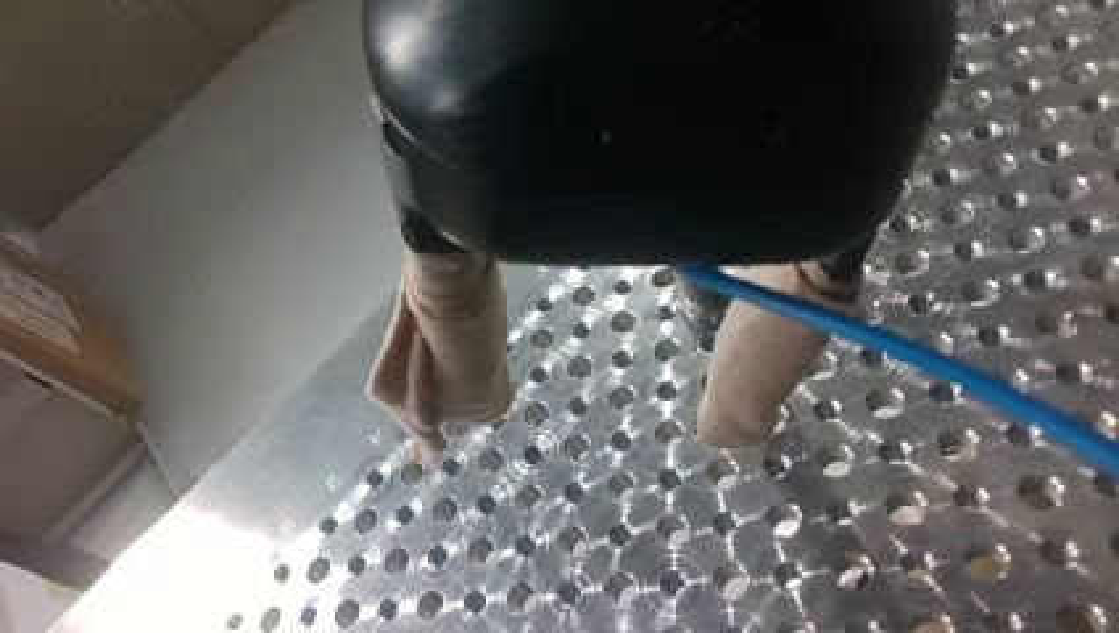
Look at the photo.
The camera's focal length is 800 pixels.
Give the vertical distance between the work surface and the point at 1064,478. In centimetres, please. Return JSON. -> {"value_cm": 0.0}
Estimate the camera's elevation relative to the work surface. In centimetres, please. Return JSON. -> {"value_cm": 19.2}
